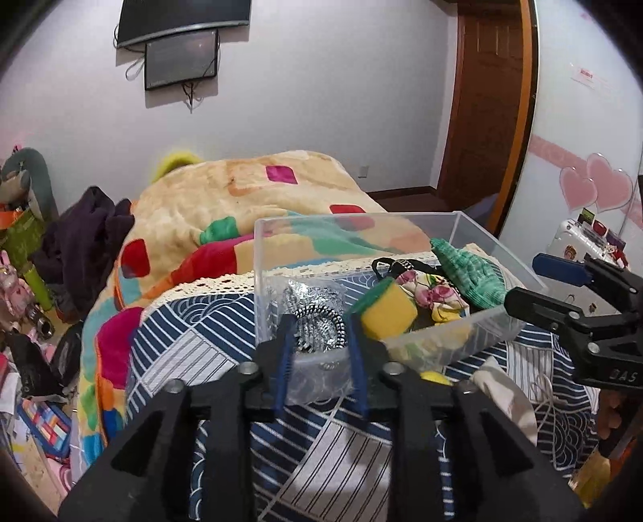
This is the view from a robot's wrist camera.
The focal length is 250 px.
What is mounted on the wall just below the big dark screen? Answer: a smaller black panel
Check whether pixel x=393, y=224 lies at a greater depth than the colourful blanket at x=249, y=193. (Y/N) Answer: N
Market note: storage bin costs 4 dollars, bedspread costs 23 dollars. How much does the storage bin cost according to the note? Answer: 4 dollars
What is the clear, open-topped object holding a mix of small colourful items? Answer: It is a transparent plastic bin.
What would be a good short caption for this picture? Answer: Robot gripper over a cluttered bedroom
Could you estimate how far pixel x=428, y=164 is from the camera (inches)? Roughly is fine. Answer: 82 inches
the blue-and-white striped cover at x=193, y=361 vs the yellow sponge at x=388, y=313, which is further away Answer: the blue-and-white striped cover
